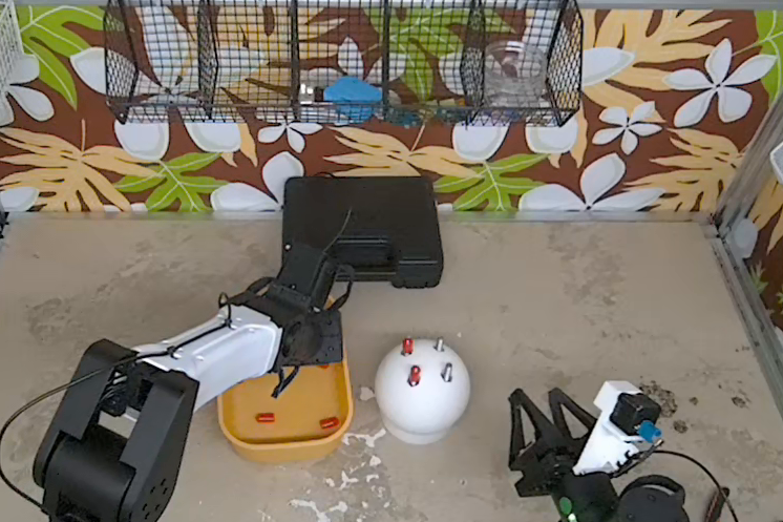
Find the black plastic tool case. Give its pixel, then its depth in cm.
(334, 226), 115.8 cm
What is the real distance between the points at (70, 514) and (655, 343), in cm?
82.7
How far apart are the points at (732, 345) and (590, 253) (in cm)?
23.6
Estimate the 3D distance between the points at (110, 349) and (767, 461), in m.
0.831
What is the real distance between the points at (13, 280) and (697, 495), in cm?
98.7
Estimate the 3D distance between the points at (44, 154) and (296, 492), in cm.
64.4
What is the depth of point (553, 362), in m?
1.062
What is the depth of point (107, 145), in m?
1.162
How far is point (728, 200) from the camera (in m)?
1.242
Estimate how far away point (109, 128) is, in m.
1.137
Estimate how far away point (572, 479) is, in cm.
71.8
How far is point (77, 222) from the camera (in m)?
1.258
